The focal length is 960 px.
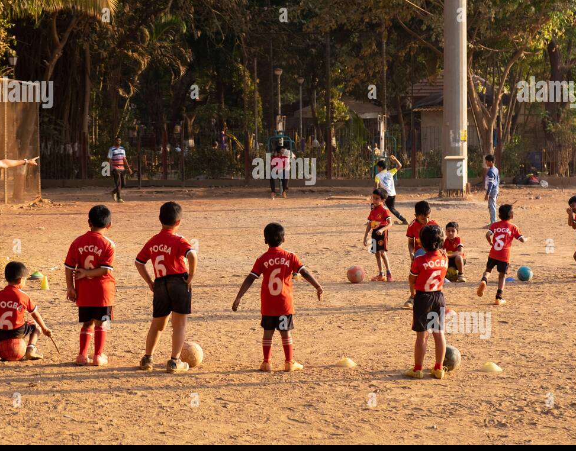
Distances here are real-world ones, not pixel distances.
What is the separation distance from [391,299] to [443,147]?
18.0m

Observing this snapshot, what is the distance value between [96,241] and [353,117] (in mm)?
32691

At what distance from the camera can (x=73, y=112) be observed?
32932 millimetres

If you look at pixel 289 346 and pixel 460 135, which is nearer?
pixel 289 346

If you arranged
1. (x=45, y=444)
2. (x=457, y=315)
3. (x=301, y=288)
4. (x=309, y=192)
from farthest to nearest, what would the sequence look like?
(x=309, y=192) → (x=301, y=288) → (x=457, y=315) → (x=45, y=444)

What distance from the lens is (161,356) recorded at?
8.35m

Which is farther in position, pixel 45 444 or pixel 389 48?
pixel 389 48

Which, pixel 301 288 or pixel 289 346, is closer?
pixel 289 346

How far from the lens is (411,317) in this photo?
10.1 metres

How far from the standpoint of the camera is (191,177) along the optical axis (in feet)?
110

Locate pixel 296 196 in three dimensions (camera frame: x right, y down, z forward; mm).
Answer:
(244, -846, 28223)

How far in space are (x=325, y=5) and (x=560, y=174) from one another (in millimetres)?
10348

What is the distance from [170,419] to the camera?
6468 millimetres

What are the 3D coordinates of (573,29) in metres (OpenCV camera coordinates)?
(10.20, -7.00, 34.07)

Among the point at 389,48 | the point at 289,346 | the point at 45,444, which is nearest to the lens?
the point at 45,444

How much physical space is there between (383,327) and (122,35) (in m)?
25.0

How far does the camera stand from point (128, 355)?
8.37 meters

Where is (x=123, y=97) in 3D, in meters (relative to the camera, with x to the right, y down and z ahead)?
(-7.05, -5.49, 40.89)

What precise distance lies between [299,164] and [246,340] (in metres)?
23.1

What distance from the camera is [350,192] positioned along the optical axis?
98.3 ft

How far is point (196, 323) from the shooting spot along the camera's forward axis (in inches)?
385

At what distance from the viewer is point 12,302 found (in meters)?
8.01

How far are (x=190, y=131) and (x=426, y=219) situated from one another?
28621 millimetres
